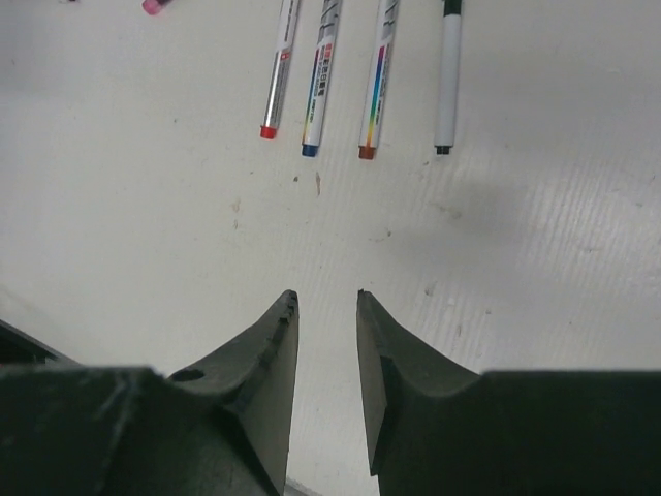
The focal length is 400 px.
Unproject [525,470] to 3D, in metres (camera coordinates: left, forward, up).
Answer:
(-0.014, 0.030, -0.016)

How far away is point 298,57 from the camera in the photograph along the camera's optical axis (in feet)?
0.826

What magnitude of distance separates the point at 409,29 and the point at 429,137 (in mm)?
61

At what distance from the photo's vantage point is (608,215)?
20.2cm

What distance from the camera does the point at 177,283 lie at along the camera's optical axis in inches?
12.95

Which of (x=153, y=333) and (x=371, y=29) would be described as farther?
(x=153, y=333)

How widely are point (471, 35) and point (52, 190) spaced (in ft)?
1.236

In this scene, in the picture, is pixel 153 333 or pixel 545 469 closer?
pixel 545 469

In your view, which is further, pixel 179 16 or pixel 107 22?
pixel 107 22

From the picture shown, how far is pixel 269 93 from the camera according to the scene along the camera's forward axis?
25.5 centimetres

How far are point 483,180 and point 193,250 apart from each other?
0.218 metres

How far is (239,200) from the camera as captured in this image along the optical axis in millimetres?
290

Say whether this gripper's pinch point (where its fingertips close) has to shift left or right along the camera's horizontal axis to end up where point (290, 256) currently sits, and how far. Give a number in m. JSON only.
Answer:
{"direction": "left", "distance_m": 0.027}

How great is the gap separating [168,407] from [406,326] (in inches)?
9.06

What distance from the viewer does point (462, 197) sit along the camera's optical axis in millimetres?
229

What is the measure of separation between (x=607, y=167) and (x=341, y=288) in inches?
6.46

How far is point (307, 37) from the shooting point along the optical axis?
24.8 centimetres

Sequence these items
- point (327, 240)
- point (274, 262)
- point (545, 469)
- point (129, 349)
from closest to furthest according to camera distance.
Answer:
point (545, 469)
point (327, 240)
point (274, 262)
point (129, 349)

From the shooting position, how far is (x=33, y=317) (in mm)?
422

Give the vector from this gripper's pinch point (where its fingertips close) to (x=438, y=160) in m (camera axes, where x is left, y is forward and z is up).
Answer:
(-0.063, 0.081, 0.069)

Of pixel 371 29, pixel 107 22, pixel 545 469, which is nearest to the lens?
pixel 545 469

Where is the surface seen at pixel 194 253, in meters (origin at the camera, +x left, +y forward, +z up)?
(0.108, 0.316, -0.002)

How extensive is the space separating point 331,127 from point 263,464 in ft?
0.708

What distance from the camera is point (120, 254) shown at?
350 mm

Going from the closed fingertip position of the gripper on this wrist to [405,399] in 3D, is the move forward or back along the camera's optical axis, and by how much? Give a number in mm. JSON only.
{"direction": "back", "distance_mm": 94}

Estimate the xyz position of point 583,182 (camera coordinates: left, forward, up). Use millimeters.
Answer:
(-129, 204, 35)

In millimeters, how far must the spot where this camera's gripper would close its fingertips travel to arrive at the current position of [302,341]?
150
